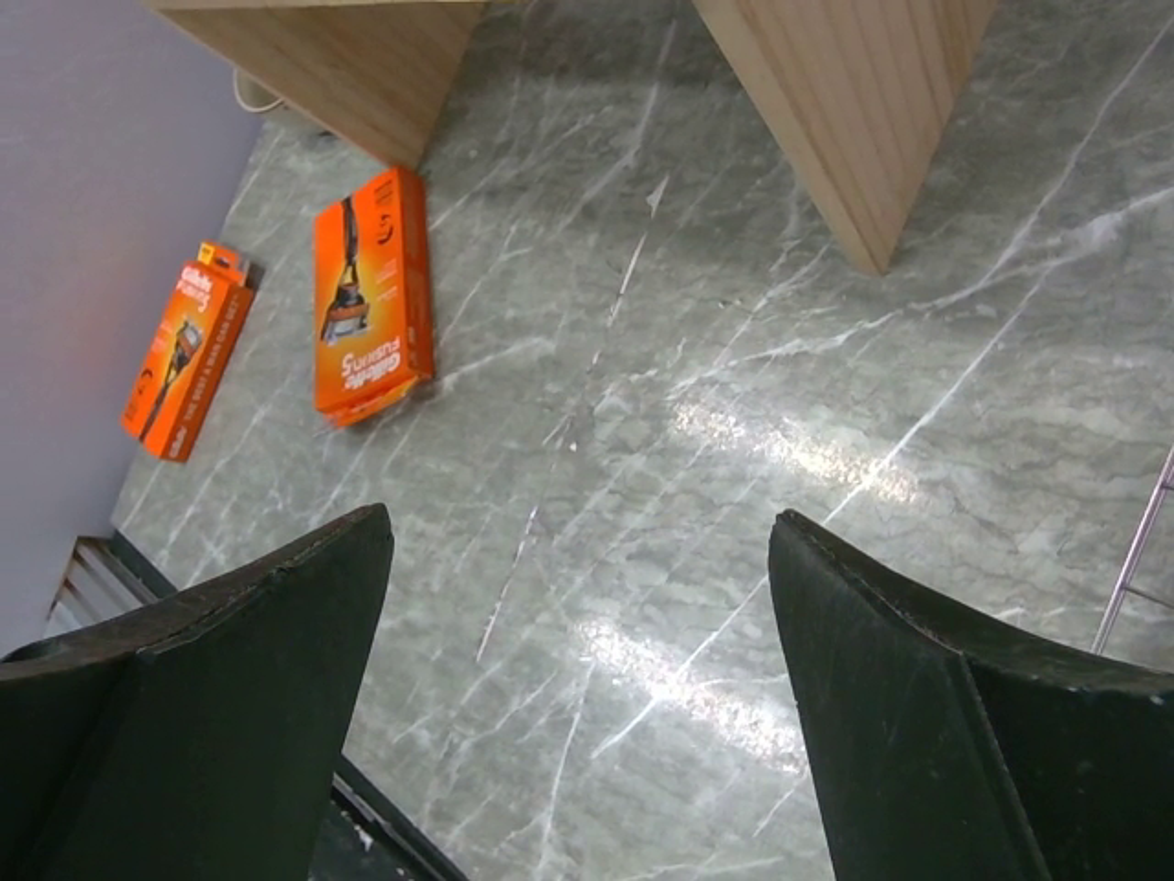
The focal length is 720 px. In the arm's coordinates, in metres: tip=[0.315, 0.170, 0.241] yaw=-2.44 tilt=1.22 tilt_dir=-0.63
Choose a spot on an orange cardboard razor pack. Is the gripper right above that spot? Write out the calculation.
Orange cardboard razor pack: at (373, 298)
Going straight down, the gripper lands at: (862, 591)
Error right in the picture ≈ -0.324 m
Error up in the picture ≈ 0.220 m
Picture right, in the arm's axes = (cos(yaw), sin(yaw)) = (cos(-2.44), sin(-2.44)) = (-0.764, -0.645)
Picture up, in the arm's axes = (-sin(yaw), cos(yaw)) = (0.645, -0.764)
Move = error right · picture right + error up · picture up = -0.324 · (-0.764, -0.645) + 0.220 · (0.645, -0.764) = (0.389, 0.041) m
New position = tip + move = (0.315, 0.170) + (0.389, 0.041) = (0.704, 0.211) m
Distance to move = √(0.389² + 0.041²) = 0.391 m
Lined up (within 0.02 m)? 0.391 ≥ 0.02, so no
